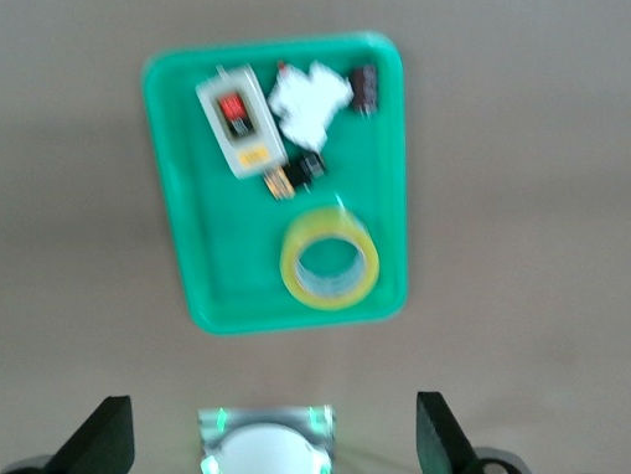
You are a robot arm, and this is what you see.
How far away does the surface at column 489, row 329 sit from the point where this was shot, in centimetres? Roughly 65.6 cm
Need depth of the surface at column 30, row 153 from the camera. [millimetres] Roughly 519 mm
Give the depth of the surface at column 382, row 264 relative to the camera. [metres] Roughly 0.597 m
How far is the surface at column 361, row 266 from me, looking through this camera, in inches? Roughly 22.2 in
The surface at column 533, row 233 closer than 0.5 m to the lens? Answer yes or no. No
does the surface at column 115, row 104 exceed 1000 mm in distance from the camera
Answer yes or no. No
